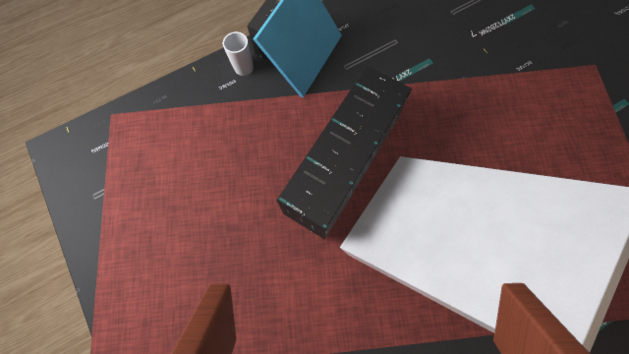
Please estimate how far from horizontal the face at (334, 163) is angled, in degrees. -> 0
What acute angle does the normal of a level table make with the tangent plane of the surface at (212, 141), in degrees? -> 90
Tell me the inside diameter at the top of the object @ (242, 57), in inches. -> 1.1
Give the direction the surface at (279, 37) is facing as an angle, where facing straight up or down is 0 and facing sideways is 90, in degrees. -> 54
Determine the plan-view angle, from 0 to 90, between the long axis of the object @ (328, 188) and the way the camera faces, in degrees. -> 35
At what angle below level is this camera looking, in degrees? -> 72
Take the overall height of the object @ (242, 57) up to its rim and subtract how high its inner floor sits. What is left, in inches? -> 1.8
